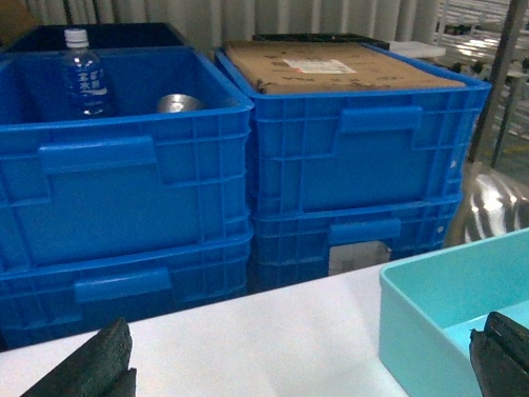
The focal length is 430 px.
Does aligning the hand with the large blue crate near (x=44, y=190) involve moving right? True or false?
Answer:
False.
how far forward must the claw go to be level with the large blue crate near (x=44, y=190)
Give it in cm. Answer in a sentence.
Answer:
The remaining forward travel before the fingers are even with the large blue crate near (x=44, y=190) is 30.5cm.
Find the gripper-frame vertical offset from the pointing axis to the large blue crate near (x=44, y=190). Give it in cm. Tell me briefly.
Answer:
Shift 11.2cm down.
